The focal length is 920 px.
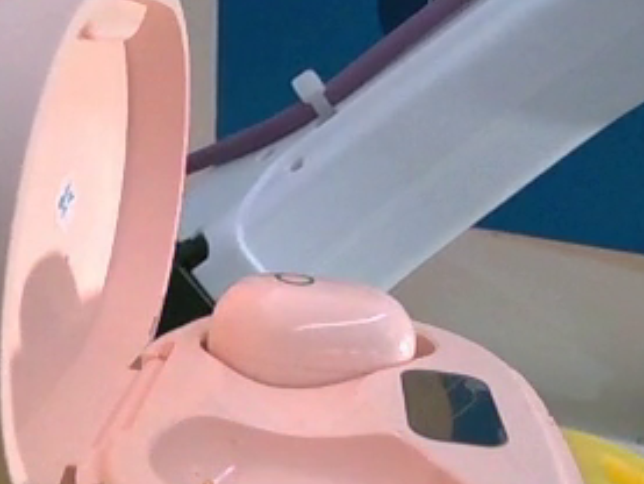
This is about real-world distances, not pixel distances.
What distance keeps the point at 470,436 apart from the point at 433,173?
193 mm

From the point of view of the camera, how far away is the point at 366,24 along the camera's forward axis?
76.7 cm

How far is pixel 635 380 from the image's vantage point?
2.572ft

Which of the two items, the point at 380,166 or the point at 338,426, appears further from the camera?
the point at 380,166

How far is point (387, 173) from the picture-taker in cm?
27.0

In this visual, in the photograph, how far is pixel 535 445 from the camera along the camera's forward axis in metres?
0.084

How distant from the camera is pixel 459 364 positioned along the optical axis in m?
0.098

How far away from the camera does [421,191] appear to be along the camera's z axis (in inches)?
10.80

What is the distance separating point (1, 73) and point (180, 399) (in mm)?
36

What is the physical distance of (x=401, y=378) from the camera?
0.093 metres

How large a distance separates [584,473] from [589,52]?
20.4 cm

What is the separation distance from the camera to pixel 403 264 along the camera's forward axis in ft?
0.919

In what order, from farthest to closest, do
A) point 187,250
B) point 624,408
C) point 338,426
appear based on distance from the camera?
point 624,408 > point 187,250 > point 338,426

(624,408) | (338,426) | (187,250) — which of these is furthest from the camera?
(624,408)

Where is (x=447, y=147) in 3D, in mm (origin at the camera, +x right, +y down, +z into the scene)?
(37, -28, 271)

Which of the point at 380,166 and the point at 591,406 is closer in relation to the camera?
the point at 380,166

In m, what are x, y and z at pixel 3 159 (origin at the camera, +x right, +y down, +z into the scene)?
(-0.024, -0.006, 0.069)

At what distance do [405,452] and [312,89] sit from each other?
8.41 inches

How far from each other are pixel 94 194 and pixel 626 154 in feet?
2.224

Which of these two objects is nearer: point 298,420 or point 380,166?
point 298,420

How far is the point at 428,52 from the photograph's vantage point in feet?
0.890

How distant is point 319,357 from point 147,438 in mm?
19

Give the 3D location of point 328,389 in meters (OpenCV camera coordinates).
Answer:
(0.001, 0.014, 0.091)
